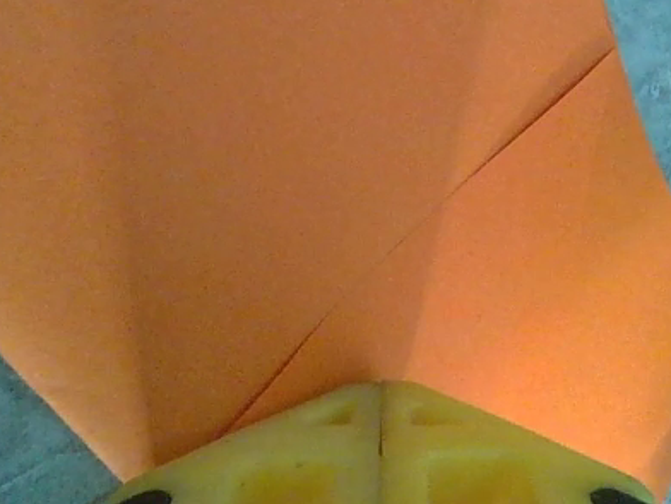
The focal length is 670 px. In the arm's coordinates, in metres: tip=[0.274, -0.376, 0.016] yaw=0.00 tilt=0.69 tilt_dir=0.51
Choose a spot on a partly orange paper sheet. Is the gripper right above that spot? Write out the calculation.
Partly orange paper sheet: pixel (214, 69)
Going straight down, the gripper lands at: (368, 417)
Gap right in the picture ≈ -0.021 m
Gap up in the picture ≈ 0.048 m
Picture right, in the arm's axes = (cos(yaw), sin(yaw)) = (cos(0.00), sin(0.00)) = (1.000, 0.000)
Picture up, in the arm's axes = (-sin(yaw), cos(yaw)) = (0.000, 1.000)
Move = gap right * picture right + gap up * picture up = -0.021 * (1.000, 0.000) + 0.048 * (0.000, 1.000) = (-0.021, 0.048) m
Goal = tip + move = (0.274, -0.376) + (-0.021, 0.048) = (0.253, -0.328) m
Length of the move = sqrt((-0.021)^2 + 0.048^2) = 0.052 m
Lined up (within 0.02 m)? 0.052 >= 0.02, so no
